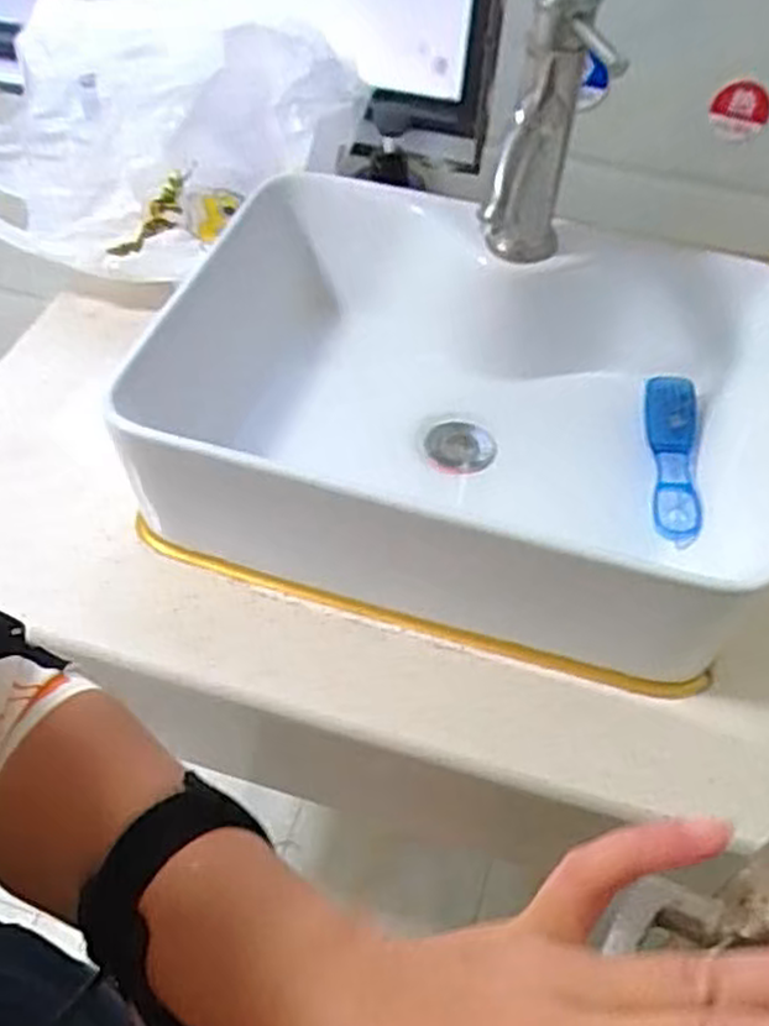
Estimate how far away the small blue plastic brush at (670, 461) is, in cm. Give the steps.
Edge pixels: (670, 377), (677, 546)
Physical size parallel to the image plane ≈ 14.2 cm
Size in pixels = √((677 − 670)² + (546 − 377)²) = 169 px
Focal length ≈ 900 px
Distance from the camera = focal length × physical size ÷ size in pixels = 900 × 14.2 ÷ 169 = 75.6 cm
